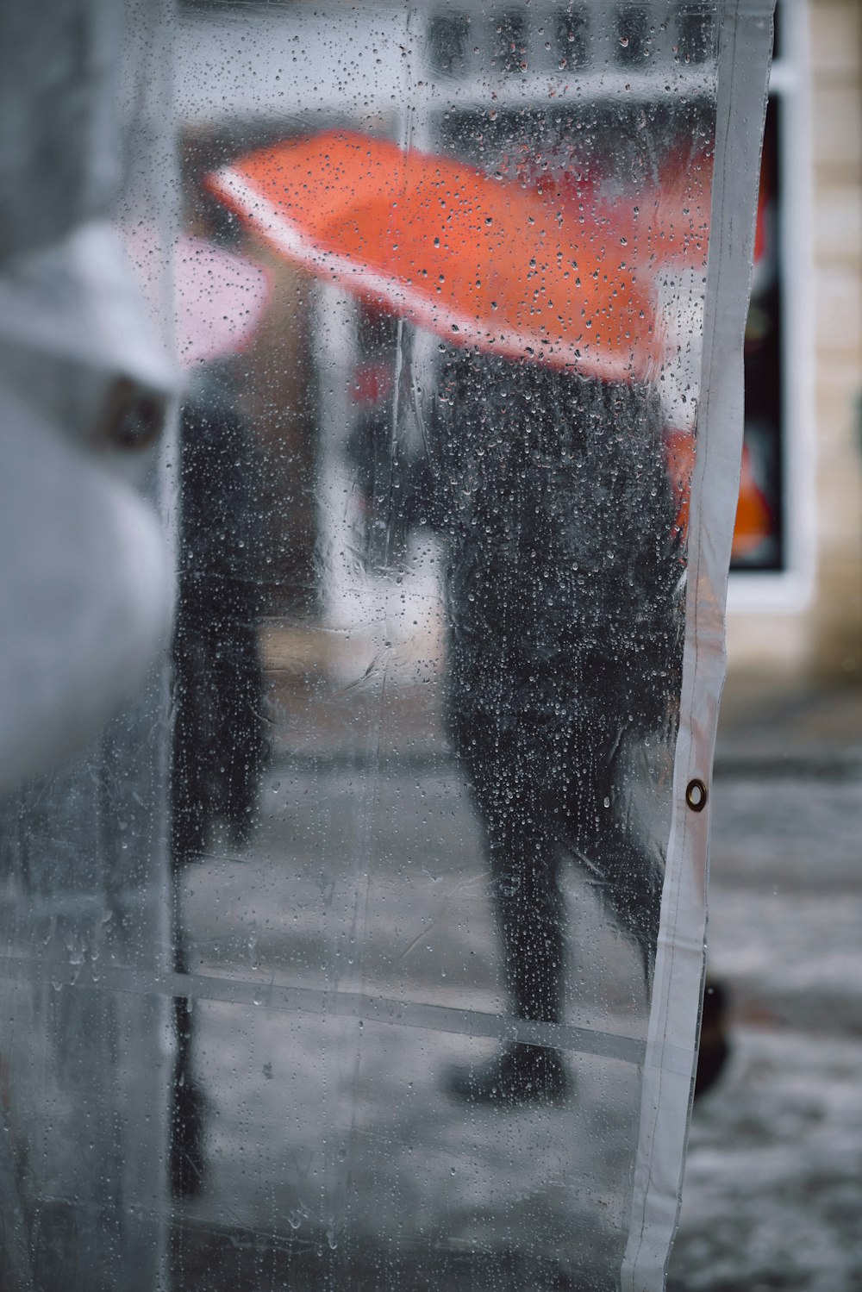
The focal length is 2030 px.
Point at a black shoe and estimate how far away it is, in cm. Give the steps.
Location: (512, 1077)
Edges: (446, 1085), (565, 1072)
Apparent size = sqrt((565 - 446)^2 + (1085 - 1072)^2) = 120 px
Real size ≈ 24.3 cm
Depth = focal length * real size / apparent size = 2030 * 24.3 / 120 = 411.1 cm
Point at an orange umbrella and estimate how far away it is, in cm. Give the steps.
Location: (456, 248)
Edges: (227, 167), (654, 326)
Apparent size = sqrt((654 - 227)^2 + (326 - 167)^2) = 456 px
Real size ≈ 90.9 cm
Depth = focal length * real size / apparent size = 2030 * 90.9 / 456 = 404.7 cm
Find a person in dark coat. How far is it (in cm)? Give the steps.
Location: (215, 689)
Edges: (189, 1193), (227, 372)
Apparent size = sqrt((227 - 189)^2 + (1193 - 372)^2) = 822 px
Real size ≈ 171.5 cm
Depth = focal length * real size / apparent size = 2030 * 171.5 / 822 = 423.5 cm
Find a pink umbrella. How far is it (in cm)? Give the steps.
Location: (202, 294)
Edges: (129, 229), (248, 339)
Apparent size = sqrt((248 - 129)^2 + (339 - 229)^2) = 162 px
Real size ≈ 33.4 cm
Depth = focal length * real size / apparent size = 2030 * 33.4 / 162 = 418.5 cm
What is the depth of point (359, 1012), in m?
4.208
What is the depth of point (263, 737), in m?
4.223
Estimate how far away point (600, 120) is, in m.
3.979
